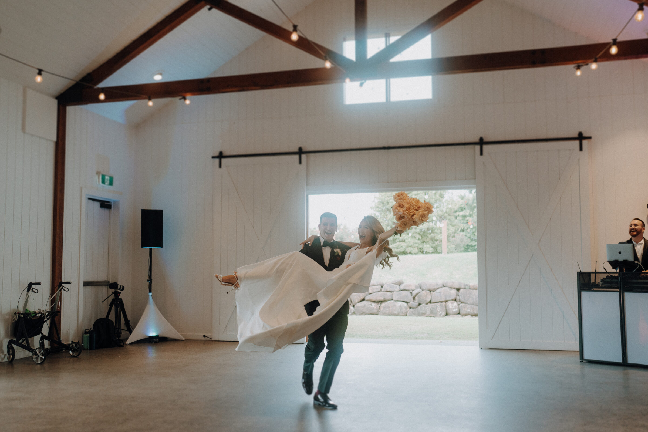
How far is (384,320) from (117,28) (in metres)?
8.79

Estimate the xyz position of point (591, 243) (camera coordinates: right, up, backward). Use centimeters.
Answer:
(383, -39, -723)

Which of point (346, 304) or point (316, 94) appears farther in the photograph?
point (316, 94)

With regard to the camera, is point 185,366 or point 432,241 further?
point 432,241

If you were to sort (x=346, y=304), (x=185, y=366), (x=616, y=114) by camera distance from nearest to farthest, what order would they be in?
(x=346, y=304), (x=185, y=366), (x=616, y=114)

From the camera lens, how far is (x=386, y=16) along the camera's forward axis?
8.17 metres

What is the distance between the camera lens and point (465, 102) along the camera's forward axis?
7.79 m

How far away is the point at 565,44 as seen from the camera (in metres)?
7.50

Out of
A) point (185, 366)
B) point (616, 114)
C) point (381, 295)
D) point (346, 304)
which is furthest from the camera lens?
point (381, 295)

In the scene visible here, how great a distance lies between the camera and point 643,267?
6344 mm

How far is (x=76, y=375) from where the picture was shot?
5.43 meters

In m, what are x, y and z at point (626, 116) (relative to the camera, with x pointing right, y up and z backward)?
(4.37, 1.43, -7.29)

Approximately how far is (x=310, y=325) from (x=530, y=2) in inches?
243

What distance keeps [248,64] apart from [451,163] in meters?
3.80

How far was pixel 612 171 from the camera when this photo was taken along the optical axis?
726 centimetres

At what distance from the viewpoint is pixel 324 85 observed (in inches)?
324

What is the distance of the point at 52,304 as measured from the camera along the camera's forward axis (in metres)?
7.07

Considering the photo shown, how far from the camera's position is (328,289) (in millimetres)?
4082

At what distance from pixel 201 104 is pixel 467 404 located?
21.6 feet

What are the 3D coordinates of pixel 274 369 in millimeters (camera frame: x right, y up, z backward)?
(-569, -1749, -5766)

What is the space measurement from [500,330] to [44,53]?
7.30m

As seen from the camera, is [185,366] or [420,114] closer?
[185,366]

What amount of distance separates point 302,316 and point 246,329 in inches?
18.9
